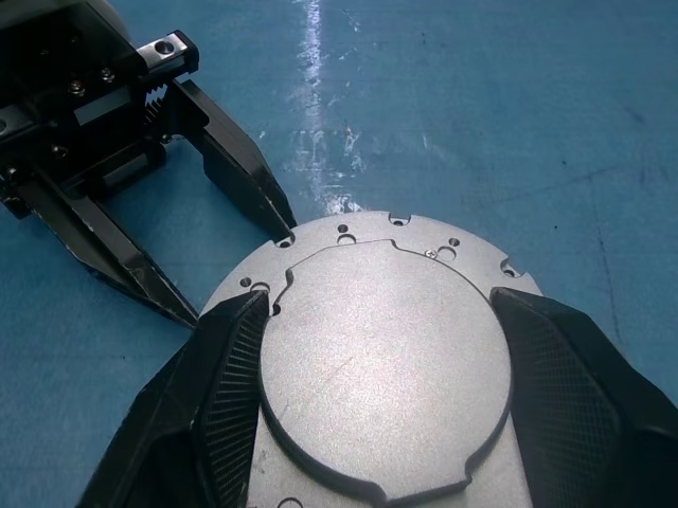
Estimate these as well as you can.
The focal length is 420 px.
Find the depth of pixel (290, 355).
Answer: 9.2 centimeters
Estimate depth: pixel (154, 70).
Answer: 14.0 centimeters
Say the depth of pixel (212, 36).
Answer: 23.3 centimeters
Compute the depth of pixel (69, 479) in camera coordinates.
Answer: 11.9 centimeters
